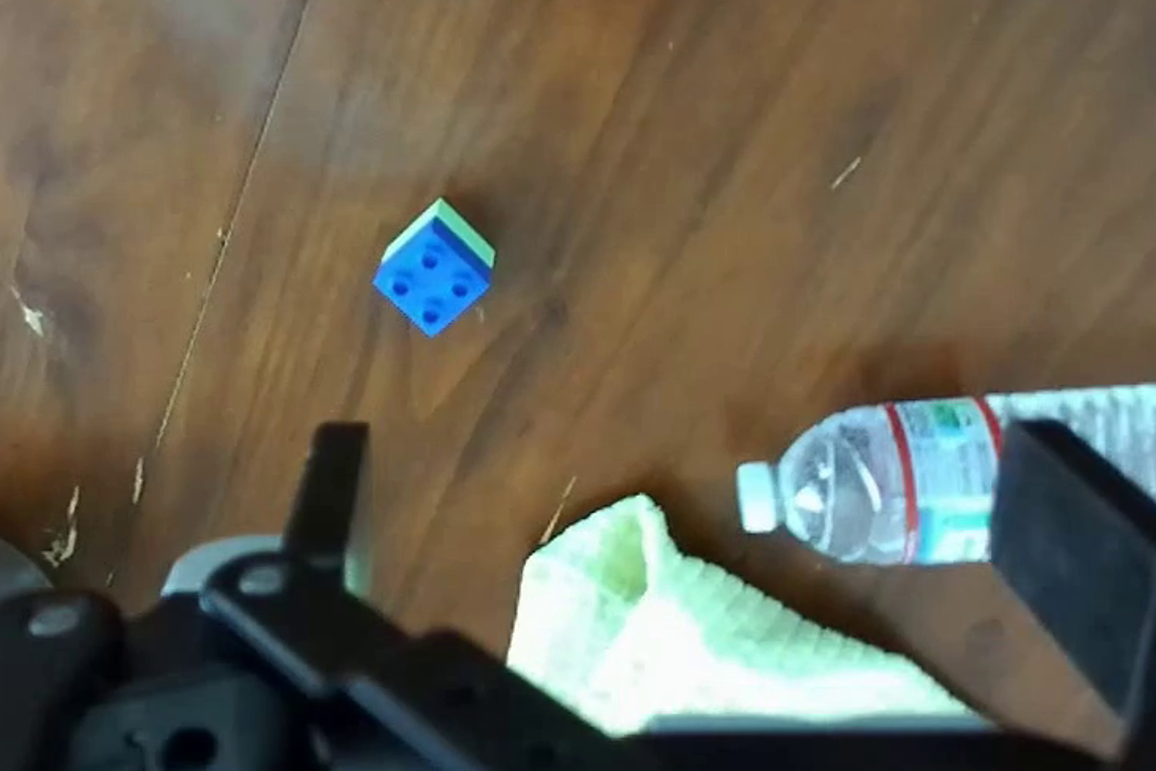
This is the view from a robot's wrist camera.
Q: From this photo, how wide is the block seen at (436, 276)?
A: About 44 millimetres across.
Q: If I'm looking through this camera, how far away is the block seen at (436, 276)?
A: 445 millimetres, roughly.
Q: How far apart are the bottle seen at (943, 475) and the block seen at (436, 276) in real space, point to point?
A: Looks like 206 millimetres.
